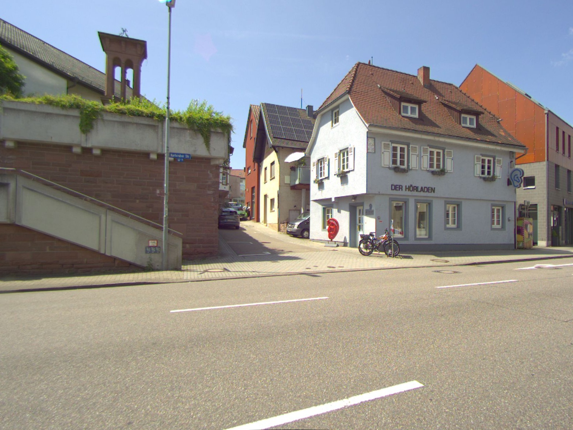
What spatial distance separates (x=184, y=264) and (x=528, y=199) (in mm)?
25719

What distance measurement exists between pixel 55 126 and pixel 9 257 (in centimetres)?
469

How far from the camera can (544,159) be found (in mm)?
25284

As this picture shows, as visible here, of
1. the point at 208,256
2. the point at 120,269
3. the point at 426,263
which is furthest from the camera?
the point at 208,256

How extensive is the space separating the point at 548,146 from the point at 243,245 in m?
24.0

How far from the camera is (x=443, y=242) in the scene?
18.6 meters

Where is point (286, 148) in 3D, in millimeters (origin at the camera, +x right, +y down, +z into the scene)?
(8, -5200, 28828)

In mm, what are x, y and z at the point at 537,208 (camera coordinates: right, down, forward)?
(18471, -470, 25543)

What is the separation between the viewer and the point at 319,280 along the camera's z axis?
29.7 feet

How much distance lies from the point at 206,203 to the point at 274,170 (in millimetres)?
15019

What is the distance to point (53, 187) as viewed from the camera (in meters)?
12.6

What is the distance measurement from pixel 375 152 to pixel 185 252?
32.2ft

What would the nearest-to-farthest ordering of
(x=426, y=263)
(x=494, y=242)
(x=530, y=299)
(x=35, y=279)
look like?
(x=530, y=299) < (x=35, y=279) < (x=426, y=263) < (x=494, y=242)

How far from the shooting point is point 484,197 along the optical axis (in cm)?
1965

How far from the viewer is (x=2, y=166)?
39.7ft

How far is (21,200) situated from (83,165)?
3.35 meters

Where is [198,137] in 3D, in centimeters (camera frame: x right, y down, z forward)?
(-348, -296, 1408)

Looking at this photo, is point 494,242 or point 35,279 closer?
point 35,279

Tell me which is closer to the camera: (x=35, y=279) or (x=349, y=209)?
(x=35, y=279)

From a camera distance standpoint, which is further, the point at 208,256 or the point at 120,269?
the point at 208,256

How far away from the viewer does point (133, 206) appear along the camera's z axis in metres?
13.6

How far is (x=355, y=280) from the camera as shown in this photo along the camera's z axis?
9.14 m

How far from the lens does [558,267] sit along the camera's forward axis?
38.8 feet
